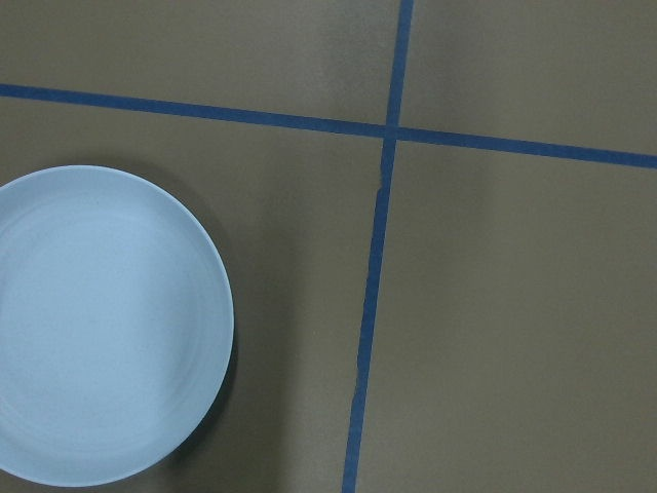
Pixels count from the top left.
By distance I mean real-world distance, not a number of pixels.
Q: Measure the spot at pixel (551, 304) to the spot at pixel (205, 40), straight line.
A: approximately 13.2 inches
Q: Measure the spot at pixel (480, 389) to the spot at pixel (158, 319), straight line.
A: approximately 9.8 inches
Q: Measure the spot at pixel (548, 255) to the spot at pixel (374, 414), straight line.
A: approximately 7.1 inches
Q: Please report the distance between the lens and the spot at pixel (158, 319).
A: approximately 14.3 inches
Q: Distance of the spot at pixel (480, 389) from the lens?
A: approximately 14.1 inches
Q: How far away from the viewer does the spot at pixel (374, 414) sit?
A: approximately 14.1 inches
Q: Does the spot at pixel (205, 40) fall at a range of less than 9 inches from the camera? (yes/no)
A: no
